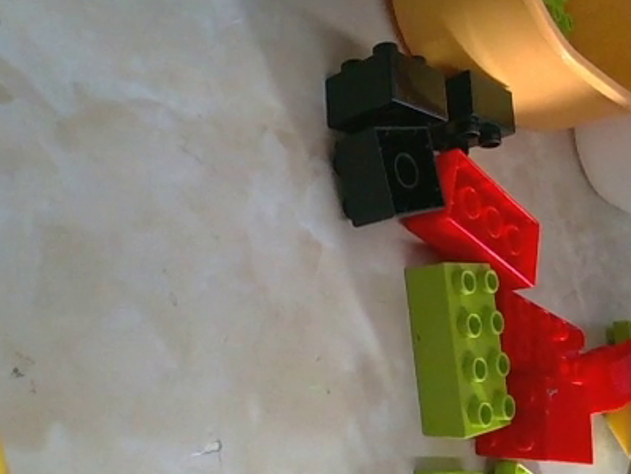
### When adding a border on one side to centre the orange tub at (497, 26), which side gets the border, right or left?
right

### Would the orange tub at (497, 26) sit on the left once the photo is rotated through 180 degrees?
yes

